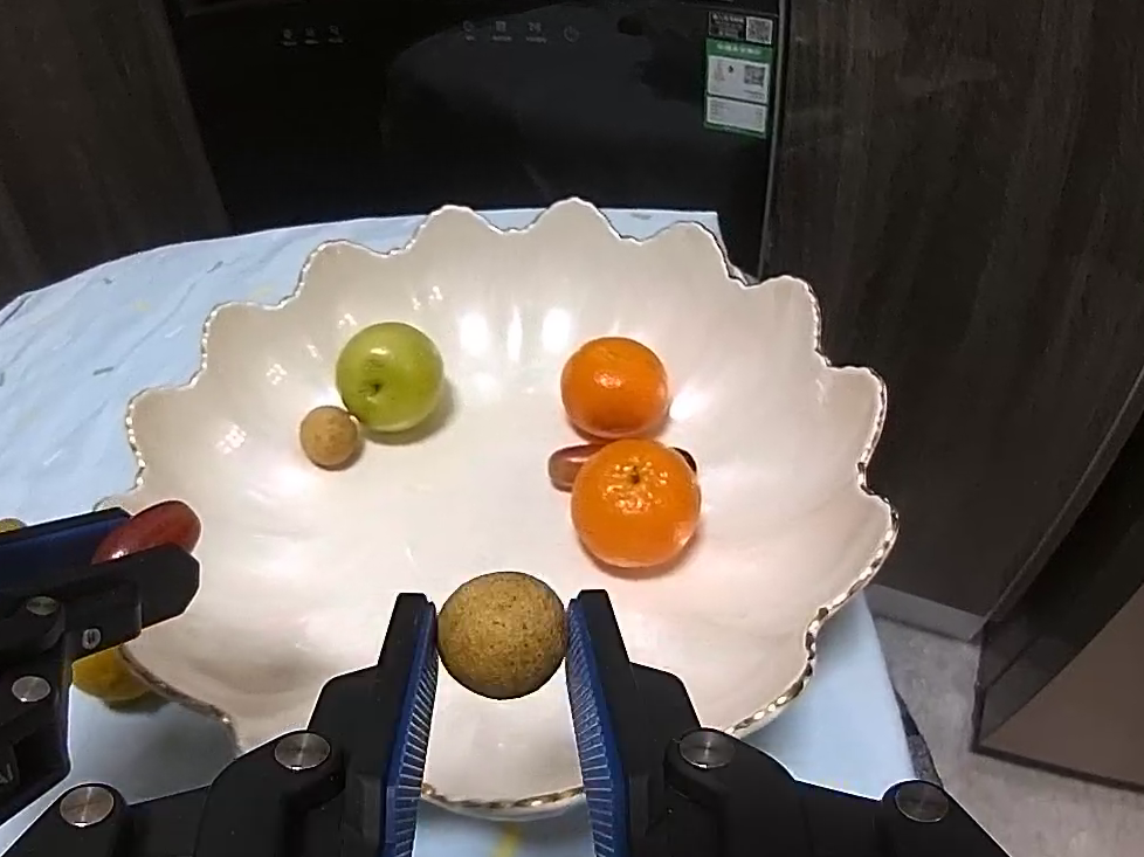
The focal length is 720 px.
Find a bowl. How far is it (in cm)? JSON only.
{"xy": [309, 555], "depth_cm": 28.2}
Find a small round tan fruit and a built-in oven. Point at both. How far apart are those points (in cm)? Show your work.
Small round tan fruit: at (503, 623), depth: about 11.0 cm
Built-in oven: at (536, 37), depth: about 46.7 cm
Gap in the image plane: about 31.0 cm
Depth gap = 46.7 - 11.0 = 35.7 cm
Total distance = sqrt(gap in the image plane^2 + depth gap^2) = sqrt(31.0^2 + 35.7^2) = 47.3 cm
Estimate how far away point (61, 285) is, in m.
0.485
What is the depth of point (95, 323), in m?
0.439
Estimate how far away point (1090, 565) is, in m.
0.443
